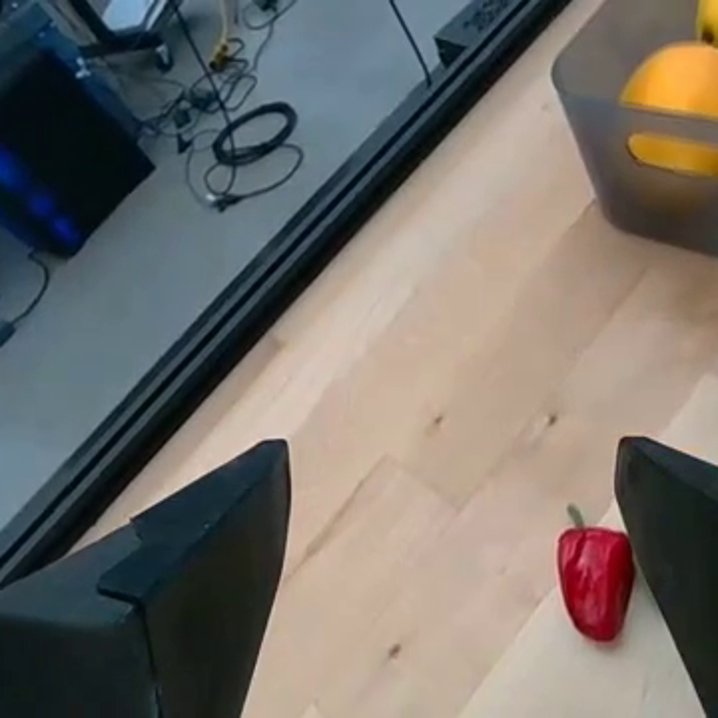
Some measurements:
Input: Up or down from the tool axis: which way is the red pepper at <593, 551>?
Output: down
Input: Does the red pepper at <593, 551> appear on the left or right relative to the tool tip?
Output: right
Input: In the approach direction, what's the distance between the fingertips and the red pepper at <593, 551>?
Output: 0.084 m
